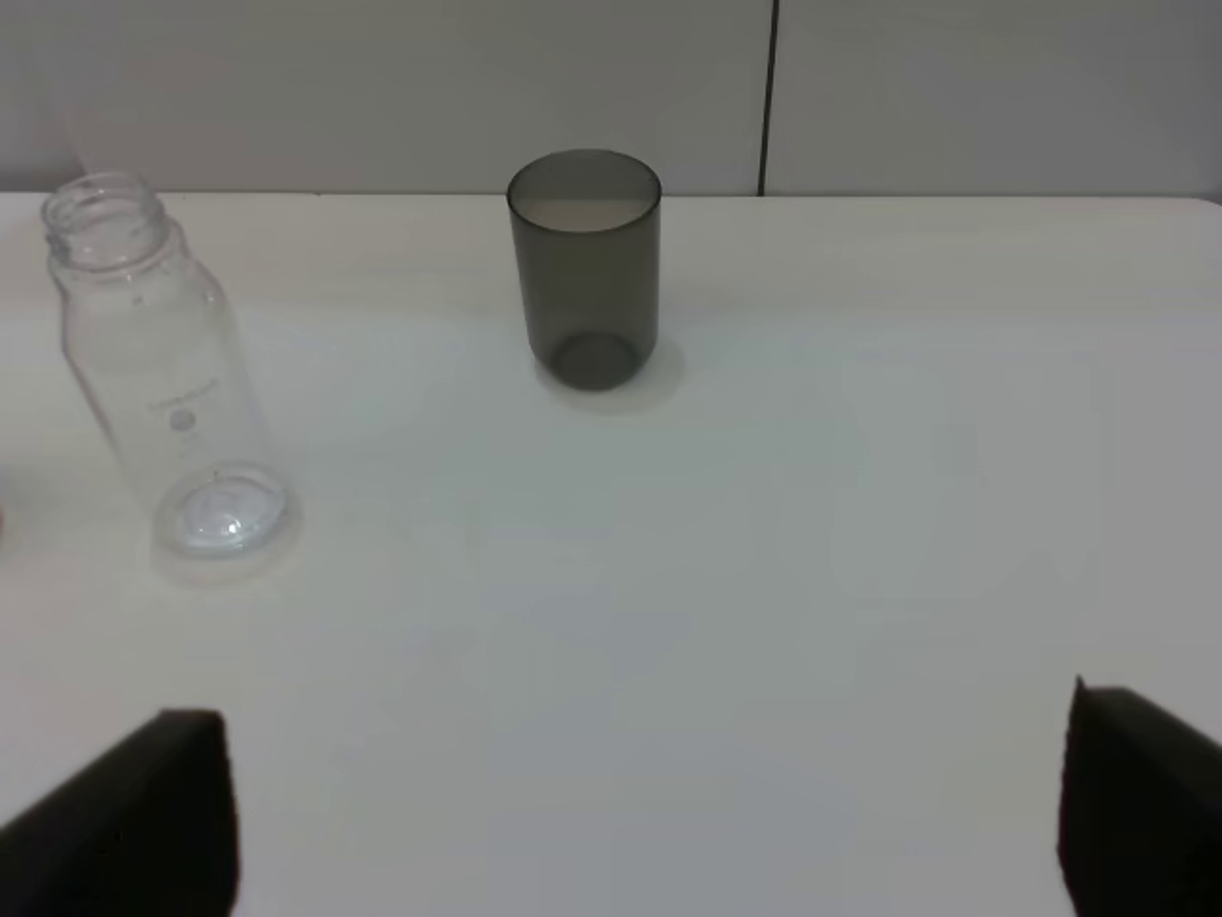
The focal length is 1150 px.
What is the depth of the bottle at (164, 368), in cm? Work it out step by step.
Physical size ≈ 17.3 cm
Edge pixels: (77, 180), (257, 570)
Apparent size = sqrt((257 - 77)^2 + (570 - 180)^2) = 430 px
Depth = focal length * physical size / apparent size = 1150 * 17.3 / 430 = 46.3 cm
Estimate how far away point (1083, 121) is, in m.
0.60
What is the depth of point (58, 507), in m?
0.53
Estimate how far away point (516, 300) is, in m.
0.60
